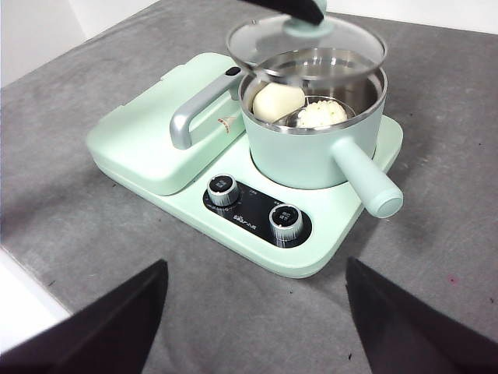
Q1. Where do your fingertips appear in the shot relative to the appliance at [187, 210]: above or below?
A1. below

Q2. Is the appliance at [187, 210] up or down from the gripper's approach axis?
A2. down

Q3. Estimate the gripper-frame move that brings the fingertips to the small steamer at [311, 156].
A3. right 5.6 cm, down 2.8 cm, forward 23.6 cm

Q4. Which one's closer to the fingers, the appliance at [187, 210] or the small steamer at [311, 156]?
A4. the small steamer

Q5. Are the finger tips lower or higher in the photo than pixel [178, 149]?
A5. lower

